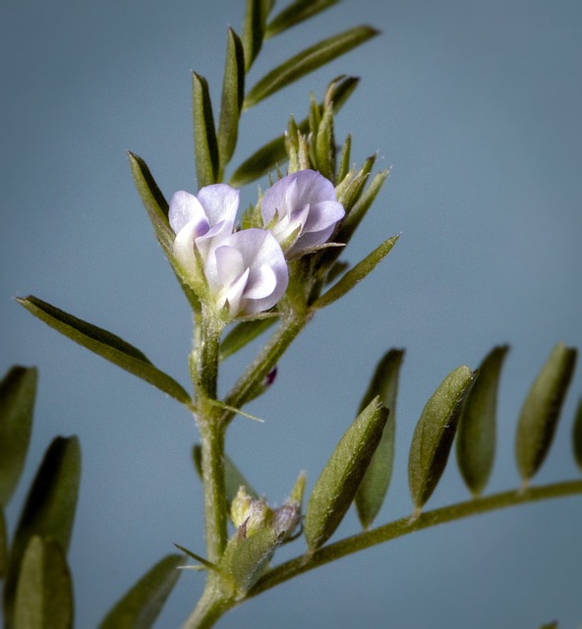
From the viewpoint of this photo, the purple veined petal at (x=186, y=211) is 3.3 inches away.
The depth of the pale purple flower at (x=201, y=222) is 3.3 inches.
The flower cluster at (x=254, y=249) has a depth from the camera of 3.3 inches.
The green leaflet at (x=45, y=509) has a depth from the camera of 3.5 inches.
